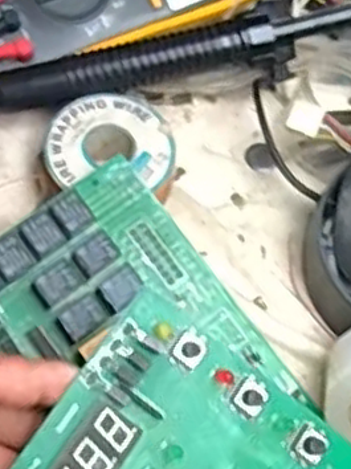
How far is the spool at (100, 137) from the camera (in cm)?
44.8
